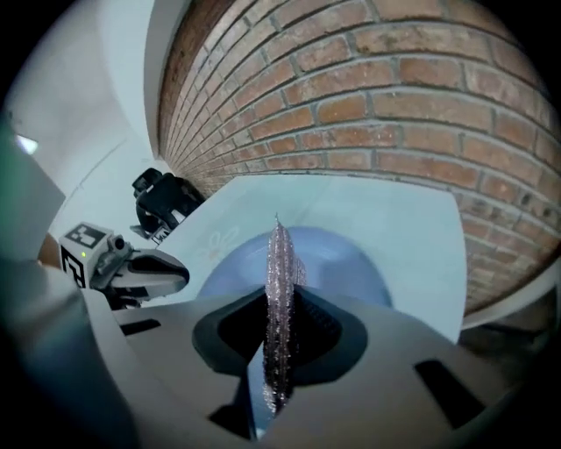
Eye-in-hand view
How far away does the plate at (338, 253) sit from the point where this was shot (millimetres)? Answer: 157 millimeters
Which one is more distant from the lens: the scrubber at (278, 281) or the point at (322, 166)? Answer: the point at (322, 166)
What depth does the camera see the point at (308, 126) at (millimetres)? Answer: 277 millimeters
